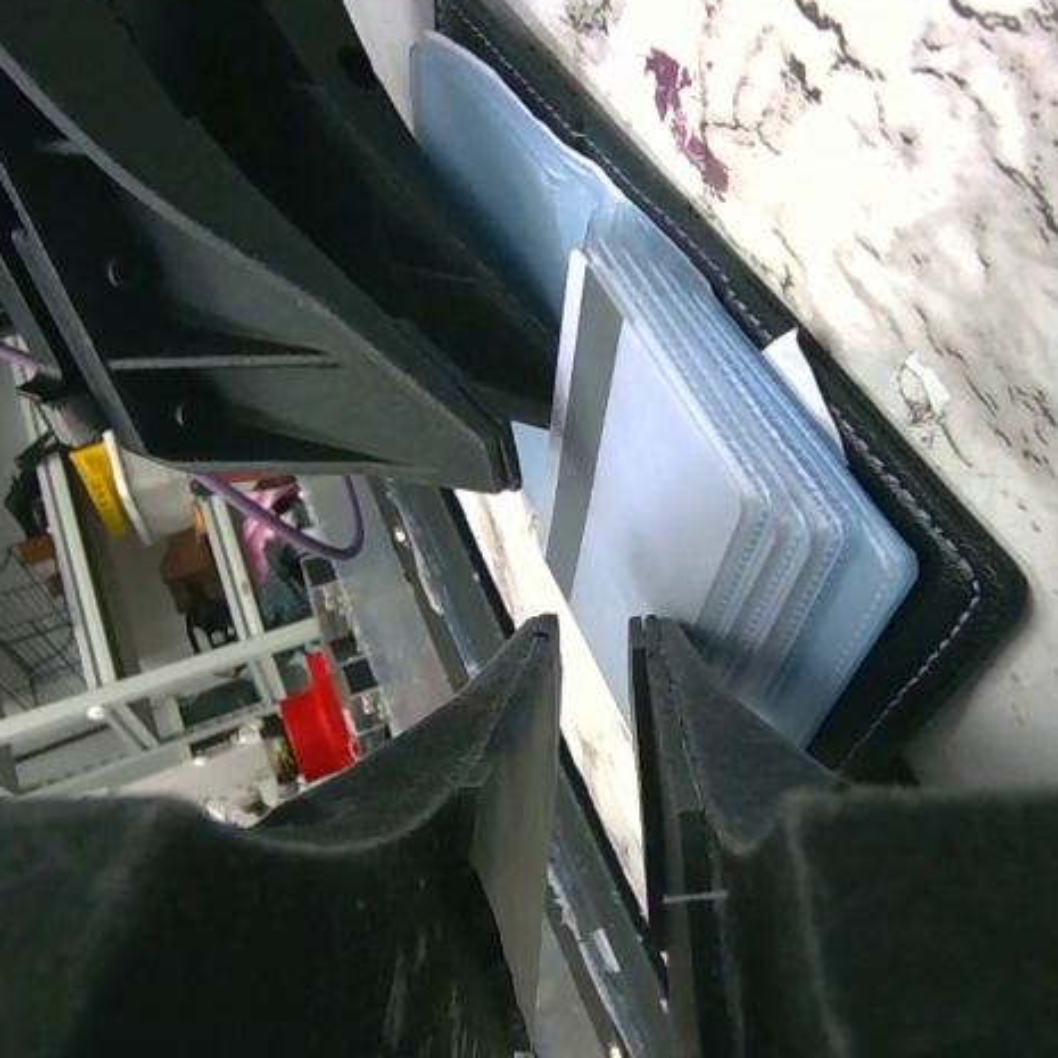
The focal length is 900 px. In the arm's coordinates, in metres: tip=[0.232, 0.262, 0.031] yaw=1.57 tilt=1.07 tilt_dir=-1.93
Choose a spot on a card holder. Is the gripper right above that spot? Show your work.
Card holder: at (963, 608)
Where the gripper would land: (720, 591)
Gap right in the image ≈ 0.053 m
Gap up in the image ≈ 0.034 m
Image right, in the arm's axes = (cos(yaw), sin(yaw)) = (cos(1.57), sin(1.57)) = (0.001, 1.000)
Image up, in the arm's axes = (-sin(yaw), cos(yaw)) = (-1.000, 0.001)
Move = gap right × image right + gap up × image up = 0.053 × (0.001, 1.000) + 0.034 × (-1.000, 0.001) = (-0.034, 0.053) m
New position = tip + move = (0.232, 0.262) + (-0.034, 0.053) = (0.198, 0.315) m
Length of the move = √((-0.034)² + 0.053²) = 0.063 m
Lined up (within 0.02 m)? 0.063 ≥ 0.02, so no
